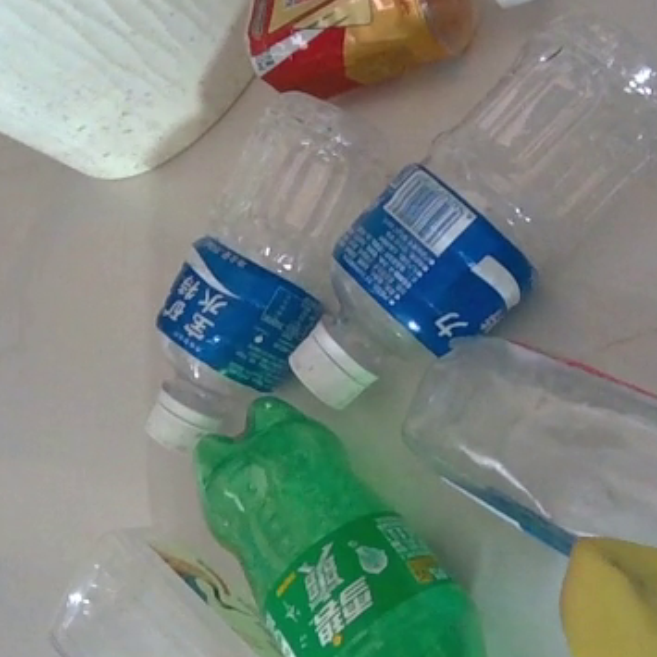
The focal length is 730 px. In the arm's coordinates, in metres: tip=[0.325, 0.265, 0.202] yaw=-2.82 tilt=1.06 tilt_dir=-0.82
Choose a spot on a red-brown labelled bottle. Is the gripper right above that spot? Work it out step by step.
Red-brown labelled bottle: at (385, 6)
Going straight down, the gripper lands at: (606, 624)
Gap right in the image ≈ -0.026 m
Gap up in the image ≈ 0.237 m
Image right, in the arm's axes = (cos(yaw), sin(yaw)) = (cos(-2.82), sin(-2.82)) = (-0.949, -0.316)
Image up, in the arm's axes = (-sin(yaw), cos(yaw)) = (0.316, -0.949)
Move = gap right × image right + gap up × image up = -0.026 × (-0.949, -0.316) + 0.237 × (0.316, -0.949) = (0.100, -0.217) m
New position = tip + move = (0.325, 0.265) + (0.100, -0.217) = (0.425, 0.048) m
Length of the move = √(0.100² + (-0.217)²) = 0.239 m
Lined up (within 0.02 m)? 0.239 ≥ 0.02, so no
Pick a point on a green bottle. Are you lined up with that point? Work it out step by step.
Green bottle: at (356, 587)
Going straight down, the gripper lands at: (606, 624)
Gap right in the image ≈ -0.058 m
Gap up in the image ≈ 0.010 m
Image right, in the arm's axes = (cos(yaw), sin(yaw)) = (cos(-2.82), sin(-2.82)) = (-0.949, -0.316)
Image up, in the arm's axes = (-sin(yaw), cos(yaw)) = (0.316, -0.949)
Move = gap right × image right + gap up × image up = -0.058 × (-0.949, -0.316) + 0.010 × (0.316, -0.949) = (0.058, 0.009) m
New position = tip + move = (0.325, 0.265) + (0.058, 0.009) = (0.383, 0.274) m
Length of the move = √(0.058² + 0.009²) = 0.059 m
Lined up (within 0.02 m)? 0.059 ≥ 0.02, so no
